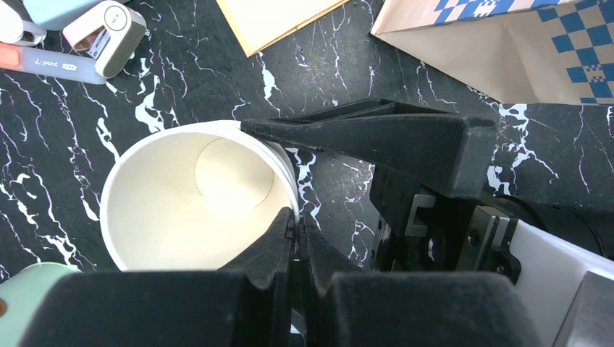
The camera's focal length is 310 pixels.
the surface at <409, 116> camera depth:
11 cm
nearest pick (the surface at <520, 134>, the surface at <578, 286>):
The surface at <578, 286>
extra depth of the surface at <270, 60> over the surface at <59, 293>:
27 cm
the surface at <596, 136> depth (from camera):
31 cm
the surface at <578, 286> → the surface at <270, 60> length:
28 cm
the surface at <393, 240> distance from viewpoint:
18 cm
